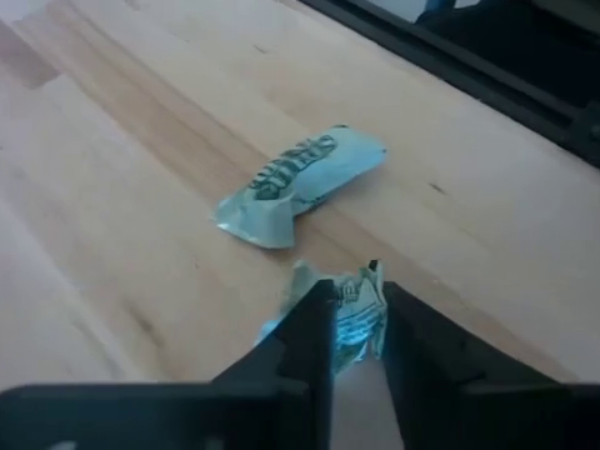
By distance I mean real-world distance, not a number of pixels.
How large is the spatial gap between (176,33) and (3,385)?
13.8 cm

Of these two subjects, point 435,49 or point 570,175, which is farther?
point 435,49

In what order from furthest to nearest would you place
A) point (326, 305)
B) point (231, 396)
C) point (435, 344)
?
point (326, 305) → point (435, 344) → point (231, 396)

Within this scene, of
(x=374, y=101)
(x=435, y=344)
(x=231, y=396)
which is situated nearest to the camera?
(x=231, y=396)

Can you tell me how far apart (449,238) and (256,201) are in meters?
0.056

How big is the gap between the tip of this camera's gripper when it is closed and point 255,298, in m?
0.028

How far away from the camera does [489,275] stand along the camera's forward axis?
0.109 meters

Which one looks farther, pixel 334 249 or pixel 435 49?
pixel 435 49

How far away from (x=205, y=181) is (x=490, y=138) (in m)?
0.095

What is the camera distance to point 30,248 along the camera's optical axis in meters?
0.123

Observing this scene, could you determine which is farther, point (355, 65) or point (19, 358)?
point (355, 65)

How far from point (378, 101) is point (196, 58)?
73 millimetres

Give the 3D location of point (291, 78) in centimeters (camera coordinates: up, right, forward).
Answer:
(5.5, -0.3, 15.2)

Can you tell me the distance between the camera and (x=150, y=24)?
6.82 inches

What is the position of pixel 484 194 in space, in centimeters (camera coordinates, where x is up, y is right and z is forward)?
(0.9, 5.7, 12.2)

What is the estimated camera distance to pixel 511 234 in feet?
0.377

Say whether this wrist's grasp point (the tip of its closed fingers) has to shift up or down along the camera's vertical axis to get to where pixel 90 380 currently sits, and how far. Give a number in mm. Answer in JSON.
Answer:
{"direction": "down", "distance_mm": 19}

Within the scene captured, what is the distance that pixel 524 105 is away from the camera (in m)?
0.139

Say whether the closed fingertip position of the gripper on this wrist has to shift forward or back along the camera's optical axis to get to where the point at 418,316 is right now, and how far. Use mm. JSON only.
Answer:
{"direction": "back", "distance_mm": 27}

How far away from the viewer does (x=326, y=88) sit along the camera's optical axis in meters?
0.149

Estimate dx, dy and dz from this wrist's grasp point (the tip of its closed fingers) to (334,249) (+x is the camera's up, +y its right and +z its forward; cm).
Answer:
(1.3, -0.6, 0.7)

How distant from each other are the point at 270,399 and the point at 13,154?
148 millimetres

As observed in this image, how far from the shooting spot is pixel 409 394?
0.077 metres

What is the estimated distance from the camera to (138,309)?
11.1 centimetres

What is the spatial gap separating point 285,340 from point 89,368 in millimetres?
62

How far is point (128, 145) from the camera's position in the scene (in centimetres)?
14.0

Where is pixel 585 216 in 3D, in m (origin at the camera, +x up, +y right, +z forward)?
(0.002, 0.086, 0.116)
